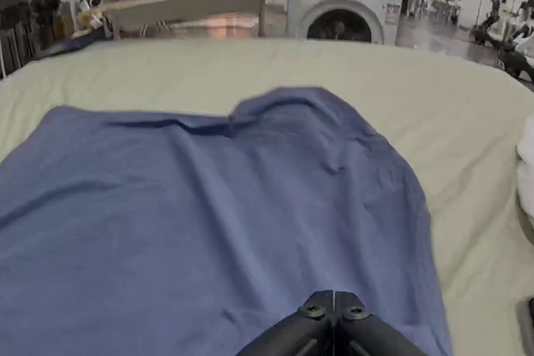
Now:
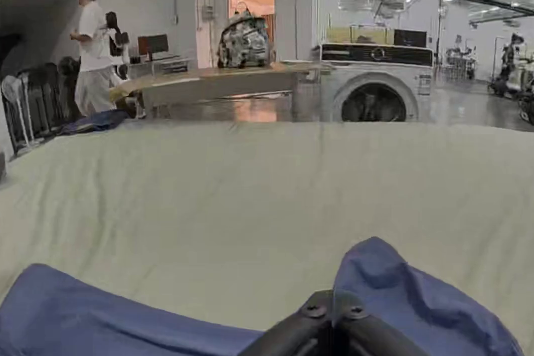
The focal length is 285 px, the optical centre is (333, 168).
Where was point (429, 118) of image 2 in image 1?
[391, 44]
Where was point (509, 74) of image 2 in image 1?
[492, 24]
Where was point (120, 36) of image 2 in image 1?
out of view
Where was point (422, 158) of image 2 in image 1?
[366, 68]
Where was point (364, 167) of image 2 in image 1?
[306, 70]
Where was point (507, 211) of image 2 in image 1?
[436, 115]
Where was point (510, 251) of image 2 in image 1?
[427, 143]
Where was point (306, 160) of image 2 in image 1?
[253, 64]
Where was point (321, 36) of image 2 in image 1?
out of view
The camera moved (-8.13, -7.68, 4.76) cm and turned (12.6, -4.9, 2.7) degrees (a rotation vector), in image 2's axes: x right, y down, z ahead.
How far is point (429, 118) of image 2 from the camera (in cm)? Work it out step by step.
Same point in image 1: (391, 44)
Lens distortion: too large to triangulate
Estimated depth: about 146.7 cm
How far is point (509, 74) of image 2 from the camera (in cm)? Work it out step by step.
Same point in image 1: (492, 24)
Lens distortion: too large to triangulate
Estimated depth: about 553.0 cm
